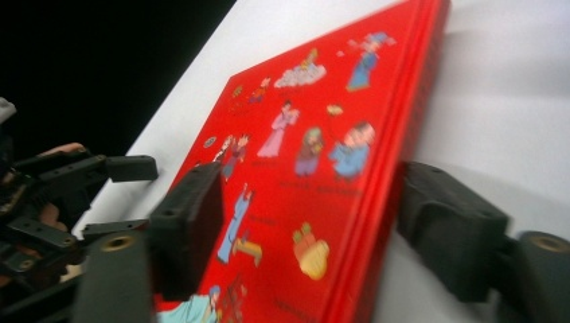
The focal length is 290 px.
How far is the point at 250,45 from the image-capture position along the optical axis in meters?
0.29

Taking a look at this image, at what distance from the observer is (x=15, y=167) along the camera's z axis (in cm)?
22.5

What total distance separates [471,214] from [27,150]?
1151mm

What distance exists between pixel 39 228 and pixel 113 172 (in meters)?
0.08

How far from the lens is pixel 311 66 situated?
0.527 feet

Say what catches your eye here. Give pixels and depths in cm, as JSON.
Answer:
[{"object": "cover", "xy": [282, 135], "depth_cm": 14.2}]

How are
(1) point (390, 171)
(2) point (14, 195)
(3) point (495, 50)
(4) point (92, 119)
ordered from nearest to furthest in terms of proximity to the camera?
(1) point (390, 171) < (3) point (495, 50) < (2) point (14, 195) < (4) point (92, 119)

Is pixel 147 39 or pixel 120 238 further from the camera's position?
pixel 147 39

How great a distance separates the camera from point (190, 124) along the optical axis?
28.7cm

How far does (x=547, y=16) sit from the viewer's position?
11.2 cm

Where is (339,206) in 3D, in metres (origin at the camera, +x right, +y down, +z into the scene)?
(0.016, 0.013, 0.087)

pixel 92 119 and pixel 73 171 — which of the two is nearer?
pixel 73 171

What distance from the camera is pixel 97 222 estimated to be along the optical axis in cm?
30.5

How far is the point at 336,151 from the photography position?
99mm

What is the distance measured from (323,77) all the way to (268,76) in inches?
2.44

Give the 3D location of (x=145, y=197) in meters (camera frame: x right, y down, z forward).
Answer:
(-0.123, 0.031, 0.260)

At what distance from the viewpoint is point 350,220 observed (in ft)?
0.27

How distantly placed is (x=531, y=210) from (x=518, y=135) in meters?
0.03
